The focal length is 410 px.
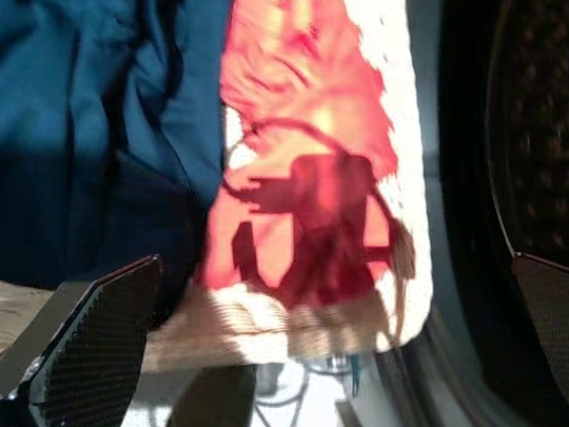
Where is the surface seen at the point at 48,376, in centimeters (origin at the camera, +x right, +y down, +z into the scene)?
(-3.8, 2.6, 6.7)

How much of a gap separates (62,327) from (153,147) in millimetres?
198

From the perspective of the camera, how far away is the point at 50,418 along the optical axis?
0.067 m

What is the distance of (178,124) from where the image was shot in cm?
27.0

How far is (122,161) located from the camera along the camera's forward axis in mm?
252

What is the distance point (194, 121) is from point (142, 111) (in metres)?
0.031

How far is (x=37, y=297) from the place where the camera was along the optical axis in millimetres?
264

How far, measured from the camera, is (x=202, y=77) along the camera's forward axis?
27.5cm

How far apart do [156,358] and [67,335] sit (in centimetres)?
19.2

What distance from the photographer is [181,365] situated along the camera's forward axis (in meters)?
0.251

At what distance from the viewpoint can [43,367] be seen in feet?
0.216

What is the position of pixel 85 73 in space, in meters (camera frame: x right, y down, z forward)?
(-0.115, -0.082, 0.246)

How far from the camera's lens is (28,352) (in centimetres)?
6.8

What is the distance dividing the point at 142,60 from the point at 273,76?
0.268 ft
